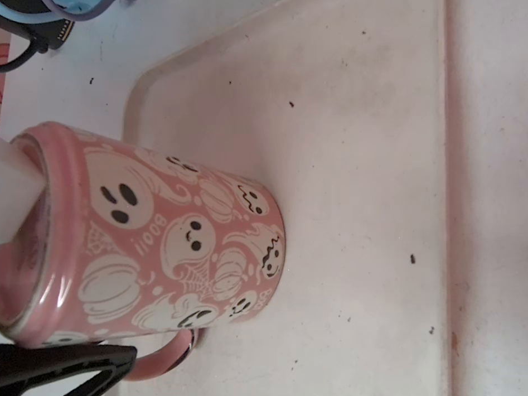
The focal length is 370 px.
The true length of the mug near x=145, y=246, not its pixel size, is 11.9 cm.
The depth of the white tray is 22.2 cm.
